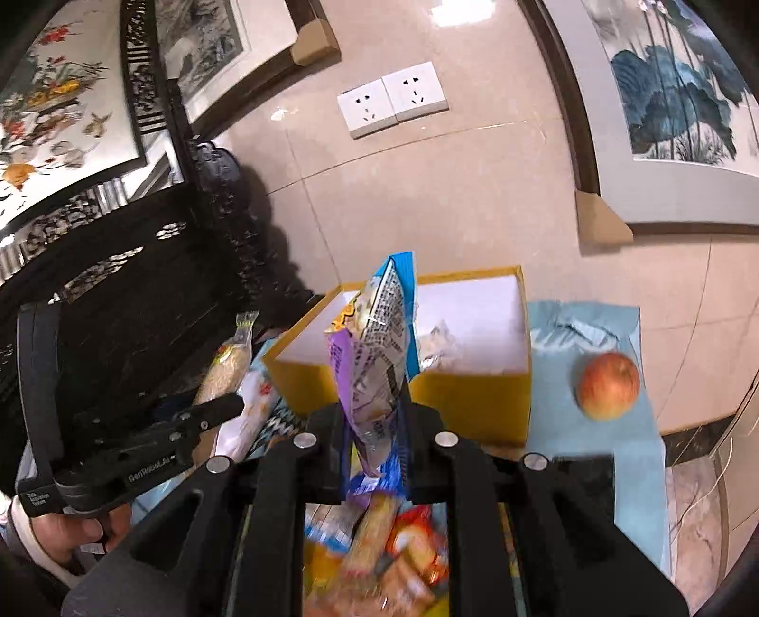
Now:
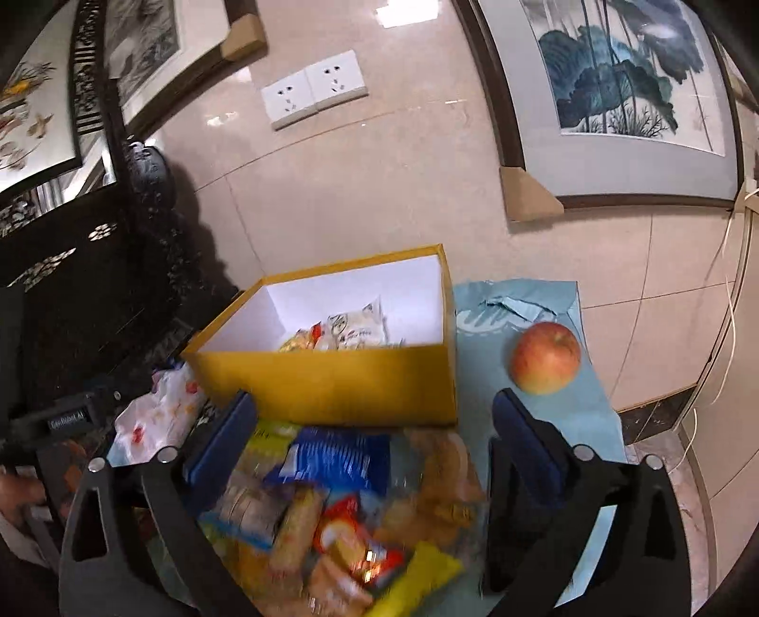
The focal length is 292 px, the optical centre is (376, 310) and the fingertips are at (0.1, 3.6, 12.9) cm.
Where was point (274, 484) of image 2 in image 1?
[358, 492]
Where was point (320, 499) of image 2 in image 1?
[395, 507]
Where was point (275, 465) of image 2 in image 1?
[357, 474]
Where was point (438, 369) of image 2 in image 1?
[518, 396]
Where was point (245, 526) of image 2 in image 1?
[324, 529]
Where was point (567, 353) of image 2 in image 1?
[628, 383]
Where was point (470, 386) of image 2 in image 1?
[538, 406]
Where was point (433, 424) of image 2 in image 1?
[506, 442]
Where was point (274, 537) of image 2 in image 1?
[351, 540]
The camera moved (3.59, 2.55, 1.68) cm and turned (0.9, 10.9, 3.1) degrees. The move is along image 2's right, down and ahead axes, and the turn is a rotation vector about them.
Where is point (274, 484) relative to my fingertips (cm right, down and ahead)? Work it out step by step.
In image 1: (358, 492)
Lens distortion: too large to triangulate
Depth ≈ 21.7 cm
Right of the camera ≈ -9.2 cm
Down from the camera ≈ 15.7 cm
Offset = (right, down, depth) − fingertips = (-9.2, 15.7, 21.7) − (0.1, 3.6, 12.9) = (-9.3, 12.1, 8.8) cm
Would the fingertips close on that exact spot? no
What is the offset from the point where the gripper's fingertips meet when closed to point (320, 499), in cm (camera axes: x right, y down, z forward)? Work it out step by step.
In image 1: (395, 507)
Lens distortion: too large to triangulate
Depth ≈ 22.5 cm
Right of the camera ≈ -5.2 cm
Down from the camera ≈ 17.5 cm
Offset = (right, down, depth) − fingertips = (-5.2, 17.5, 22.5) − (0.1, 3.6, 12.9) = (-5.3, 13.9, 9.6) cm
Would the fingertips close on that exact spot? no
